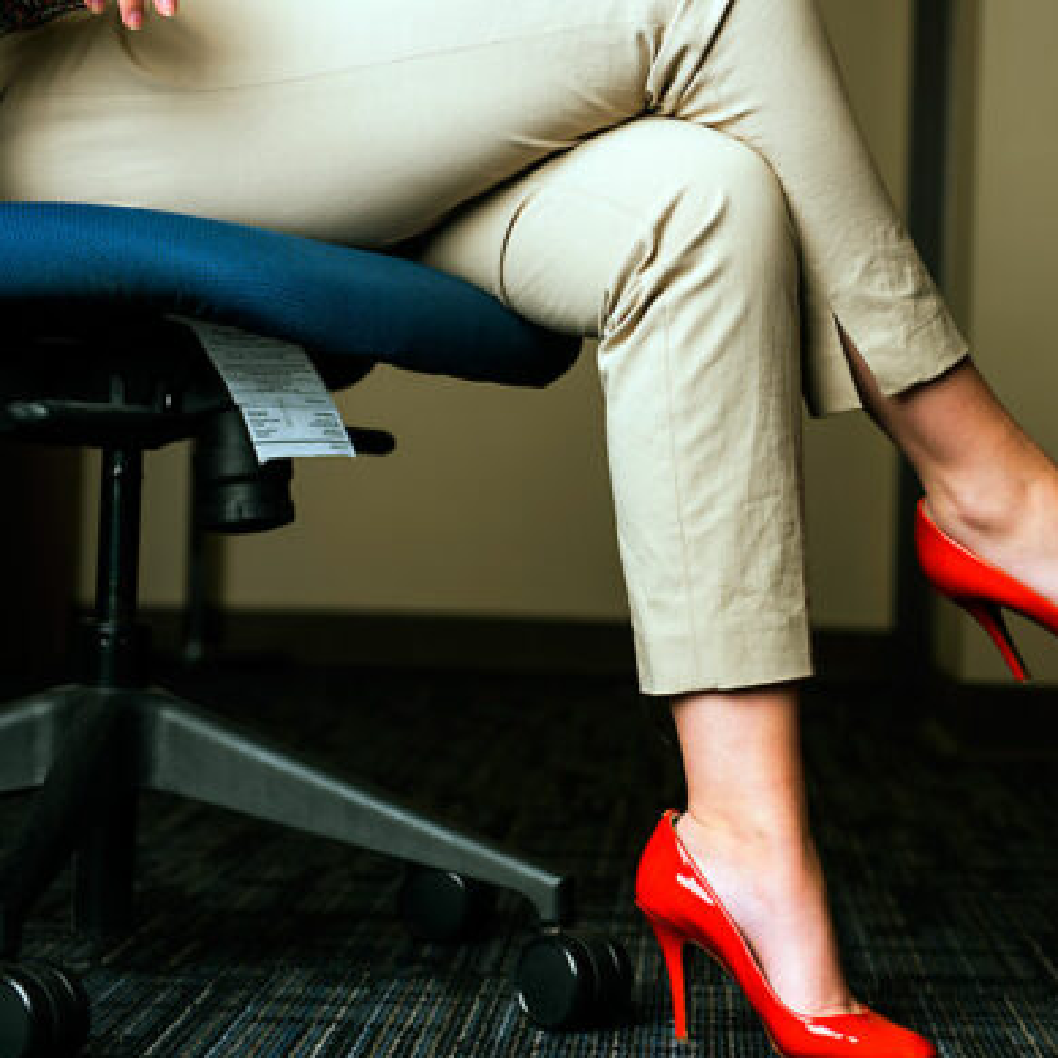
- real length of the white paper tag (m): 0.13
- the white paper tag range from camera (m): 1.58
